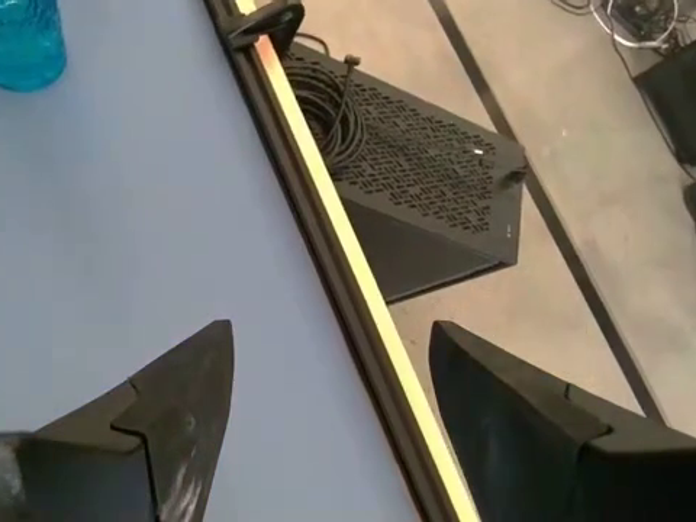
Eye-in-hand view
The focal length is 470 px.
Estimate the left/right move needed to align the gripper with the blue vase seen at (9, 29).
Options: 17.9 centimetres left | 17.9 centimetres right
17.9 centimetres left
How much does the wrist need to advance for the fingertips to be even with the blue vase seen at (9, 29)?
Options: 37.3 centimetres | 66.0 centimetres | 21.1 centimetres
21.1 centimetres
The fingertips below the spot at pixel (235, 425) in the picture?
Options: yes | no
no
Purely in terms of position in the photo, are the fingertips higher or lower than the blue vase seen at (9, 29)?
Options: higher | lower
lower
